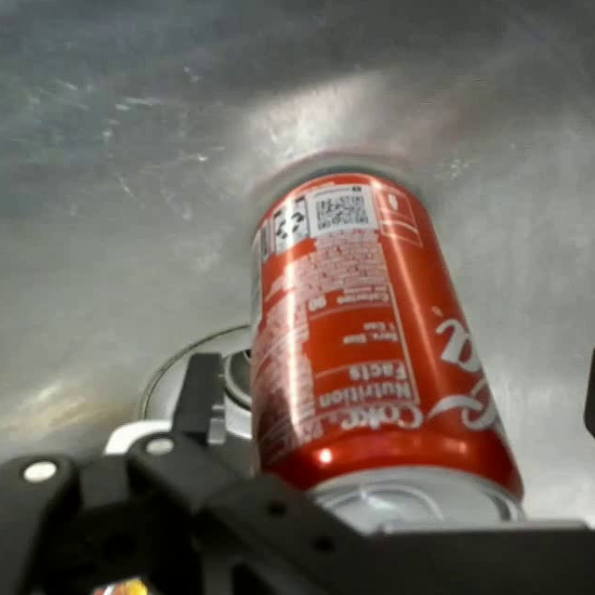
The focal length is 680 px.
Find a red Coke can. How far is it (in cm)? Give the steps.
Pixel: (346, 324)
Endpoints: (251, 406), (468, 329)
Span in the image = √((468 - 251)² + (406 - 329)²) = 230 px
Actual span ≈ 5.2 cm
Distance = focal length × actual span / span in the image = 680 × 5.2 / 230 = 15.4 cm
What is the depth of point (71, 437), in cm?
25.0
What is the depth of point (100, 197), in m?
0.19
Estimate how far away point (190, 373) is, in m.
0.14
